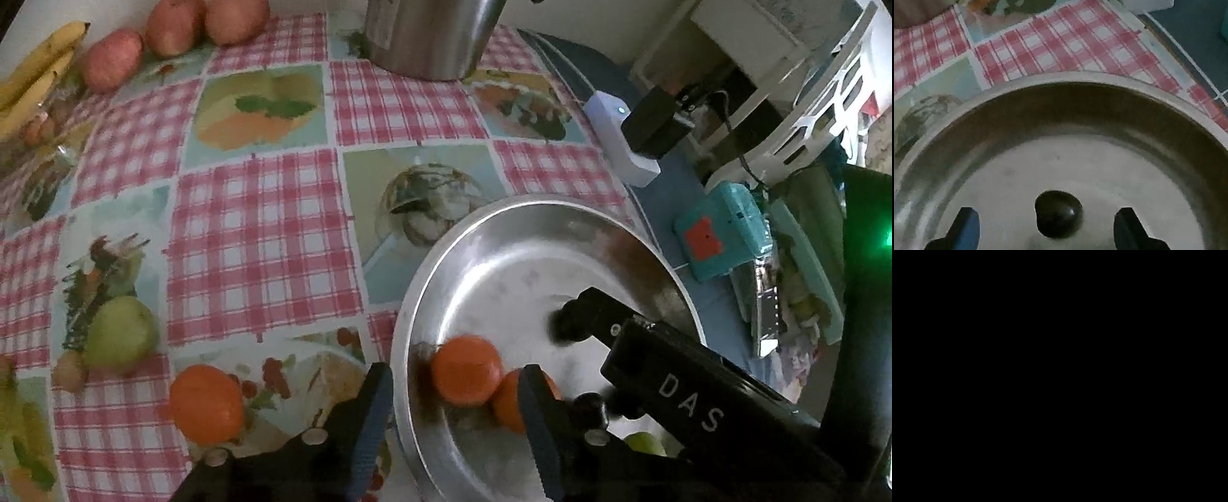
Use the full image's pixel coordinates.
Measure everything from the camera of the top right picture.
1. The dark plum at 1059,214 width?
[A] 0.5 in
[B] 0.2 in
[C] 2.0 in
[D] 1.0 in
D
2. At what distance from the camera does the dark plum at 1059,214 appear?
[A] 11.6 in
[B] 23.2 in
[C] 5.8 in
C
3. I want to know how far the steel bowl at 1093,92 is from the camera.
[A] 6.4 in
[B] 4.1 in
[C] 15.5 in
[D] 10.0 in
A
